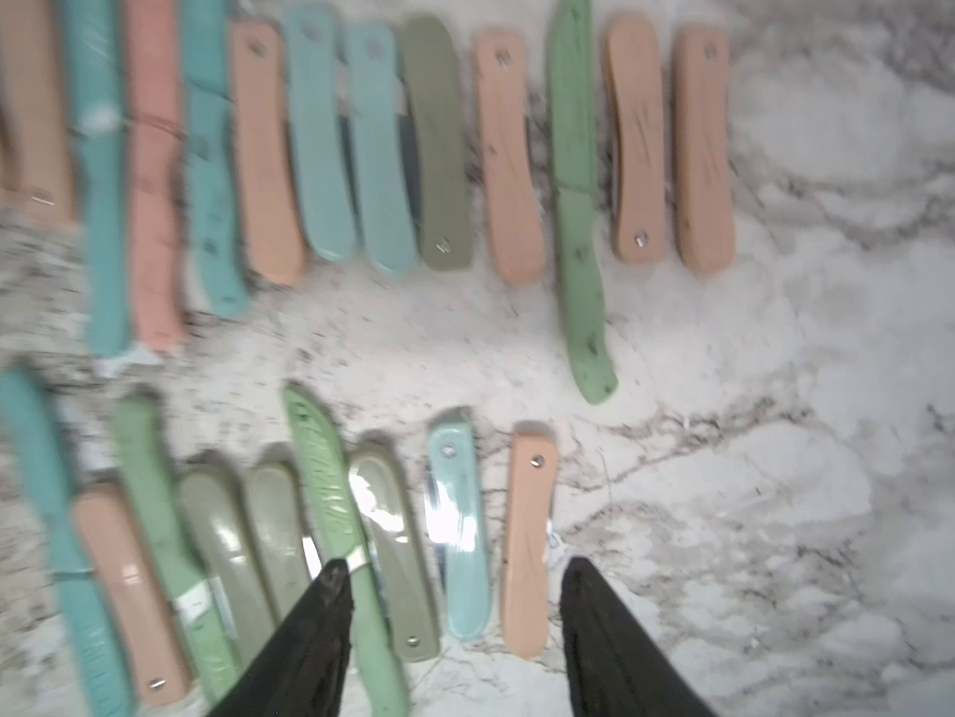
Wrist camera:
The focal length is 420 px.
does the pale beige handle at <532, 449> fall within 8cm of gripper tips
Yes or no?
no
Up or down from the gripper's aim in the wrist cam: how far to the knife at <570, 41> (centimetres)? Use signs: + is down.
-11.7
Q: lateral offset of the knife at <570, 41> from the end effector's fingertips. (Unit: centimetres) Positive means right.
5.2
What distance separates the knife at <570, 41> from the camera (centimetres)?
18.2
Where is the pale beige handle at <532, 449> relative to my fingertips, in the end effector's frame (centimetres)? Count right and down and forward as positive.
[3.9, 4.1, 9.3]
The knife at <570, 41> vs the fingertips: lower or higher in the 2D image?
higher
